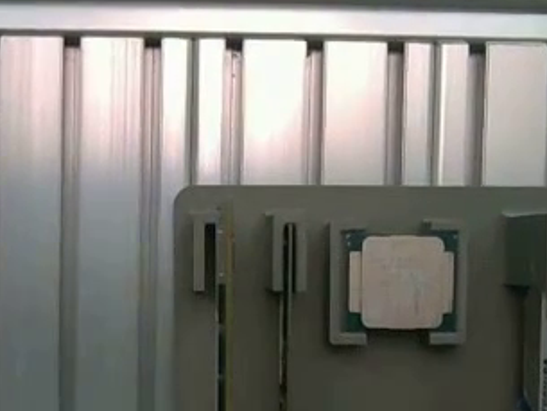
lens-to-spot at pixel x=259, y=174 distance: 13.8 inches
Euclidean distance the spot at pixel x=399, y=300 to the spot at pixel x=259, y=174: 3.5 inches
distance camera to the spot at pixel x=399, y=300: 13.2 inches
distance from camera to the spot at pixel x=210, y=253: 12.6 inches
lens-to-spot at pixel x=237, y=275 distance: 13.3 inches
the spot at pixel x=397, y=390 distance to camera: 13.6 inches
the spot at pixel x=31, y=354 z-depth: 13.0 inches
